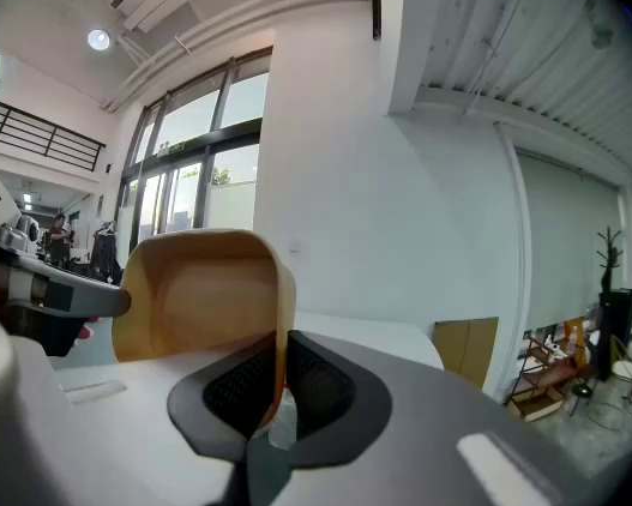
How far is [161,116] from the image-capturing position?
7.169 feet

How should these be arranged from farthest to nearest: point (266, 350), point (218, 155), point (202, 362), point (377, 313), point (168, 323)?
point (218, 155)
point (377, 313)
point (168, 323)
point (266, 350)
point (202, 362)

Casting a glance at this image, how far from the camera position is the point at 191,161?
77.84 inches

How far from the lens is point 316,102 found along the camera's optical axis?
4.504 ft

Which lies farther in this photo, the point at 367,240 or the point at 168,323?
the point at 367,240

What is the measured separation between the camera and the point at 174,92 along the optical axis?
2230mm

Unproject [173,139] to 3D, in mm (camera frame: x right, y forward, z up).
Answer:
(-2255, 2080, 1849)

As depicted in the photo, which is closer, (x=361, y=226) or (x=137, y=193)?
(x=361, y=226)

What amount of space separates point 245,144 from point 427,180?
194.9cm

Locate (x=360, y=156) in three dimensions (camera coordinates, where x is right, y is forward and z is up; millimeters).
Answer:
(360, 1307, 742)

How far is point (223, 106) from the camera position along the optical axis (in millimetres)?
1920

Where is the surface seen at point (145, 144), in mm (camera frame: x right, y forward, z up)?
(-3256, 2268, 2135)

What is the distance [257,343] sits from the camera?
8.9 cm

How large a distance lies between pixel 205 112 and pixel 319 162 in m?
2.25

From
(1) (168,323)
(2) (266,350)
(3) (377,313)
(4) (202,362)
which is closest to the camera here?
(4) (202,362)

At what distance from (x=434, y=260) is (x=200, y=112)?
3.50 meters

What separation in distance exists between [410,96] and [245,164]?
1.77 meters

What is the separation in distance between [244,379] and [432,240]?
1.44m

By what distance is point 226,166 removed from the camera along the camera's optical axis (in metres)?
1.92

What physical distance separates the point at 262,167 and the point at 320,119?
67.1cm

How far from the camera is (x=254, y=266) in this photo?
137mm

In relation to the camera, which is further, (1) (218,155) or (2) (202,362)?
(1) (218,155)

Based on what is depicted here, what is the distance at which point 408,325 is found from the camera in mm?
1030
